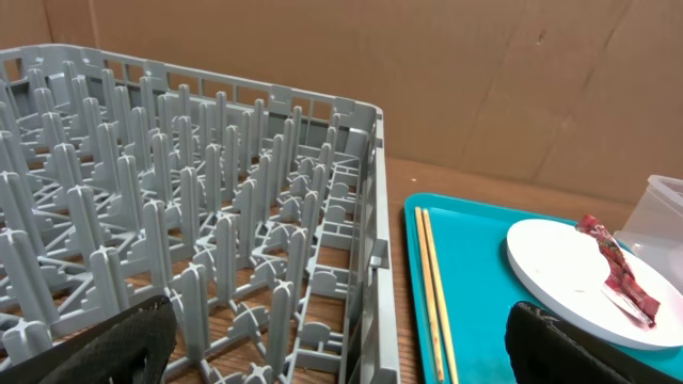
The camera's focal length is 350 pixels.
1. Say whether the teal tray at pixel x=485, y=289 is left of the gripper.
nope
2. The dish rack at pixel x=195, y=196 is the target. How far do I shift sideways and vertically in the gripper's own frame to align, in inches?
5.0 inches to the left, 2.5 inches down
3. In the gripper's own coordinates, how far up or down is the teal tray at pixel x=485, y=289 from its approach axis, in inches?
6.9 inches down
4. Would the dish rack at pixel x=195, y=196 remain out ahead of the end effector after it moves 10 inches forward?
nope
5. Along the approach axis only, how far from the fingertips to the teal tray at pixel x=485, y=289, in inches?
8.1 inches
